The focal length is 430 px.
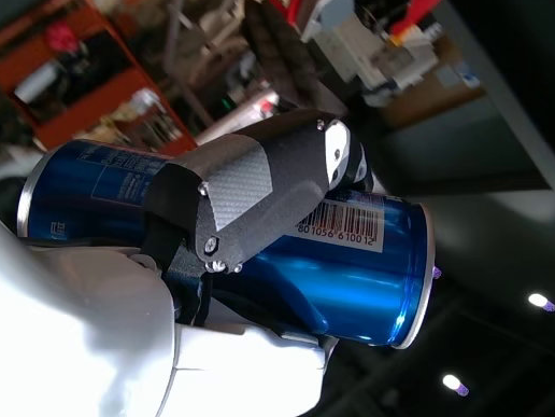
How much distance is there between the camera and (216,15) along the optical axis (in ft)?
7.58

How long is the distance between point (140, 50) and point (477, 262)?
4.11m

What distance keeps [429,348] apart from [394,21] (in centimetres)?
353.0

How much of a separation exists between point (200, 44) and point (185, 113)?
0.48 meters

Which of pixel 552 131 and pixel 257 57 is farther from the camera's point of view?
pixel 552 131

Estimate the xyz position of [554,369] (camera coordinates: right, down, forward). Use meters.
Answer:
(2.467, 1.429, 3.782)

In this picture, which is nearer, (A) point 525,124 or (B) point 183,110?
(B) point 183,110

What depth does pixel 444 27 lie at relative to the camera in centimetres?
301.8

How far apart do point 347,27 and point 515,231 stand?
7.830ft

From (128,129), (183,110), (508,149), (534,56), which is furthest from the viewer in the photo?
(508,149)

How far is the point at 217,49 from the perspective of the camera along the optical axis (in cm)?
222.4

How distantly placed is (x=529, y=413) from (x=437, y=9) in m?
3.47

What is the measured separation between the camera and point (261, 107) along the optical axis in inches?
73.07

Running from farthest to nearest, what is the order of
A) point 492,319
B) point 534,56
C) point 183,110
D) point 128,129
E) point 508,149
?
1. point 492,319
2. point 508,149
3. point 534,56
4. point 183,110
5. point 128,129

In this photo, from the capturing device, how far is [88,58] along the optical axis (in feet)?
4.40

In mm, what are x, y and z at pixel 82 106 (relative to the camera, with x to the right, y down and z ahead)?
(-637, -334, 1363)

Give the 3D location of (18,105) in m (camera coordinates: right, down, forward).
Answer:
(-0.836, -0.334, 1.345)

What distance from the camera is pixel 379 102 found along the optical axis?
459.1 cm

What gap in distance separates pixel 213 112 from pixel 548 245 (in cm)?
308.5

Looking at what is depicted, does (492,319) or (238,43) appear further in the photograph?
(492,319)

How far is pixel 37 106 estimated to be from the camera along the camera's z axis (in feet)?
4.62

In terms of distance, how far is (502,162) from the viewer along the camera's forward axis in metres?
3.68

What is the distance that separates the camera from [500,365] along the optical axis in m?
4.03
